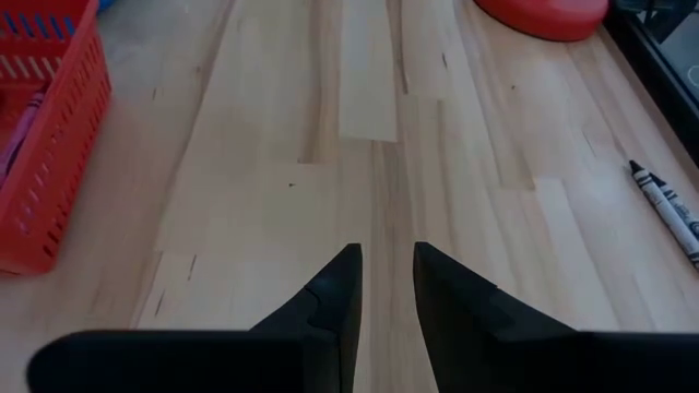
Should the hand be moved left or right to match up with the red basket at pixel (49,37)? left
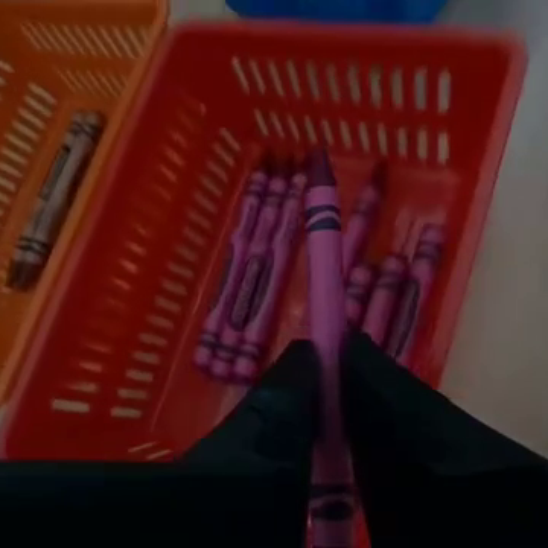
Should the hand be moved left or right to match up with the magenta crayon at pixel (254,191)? left
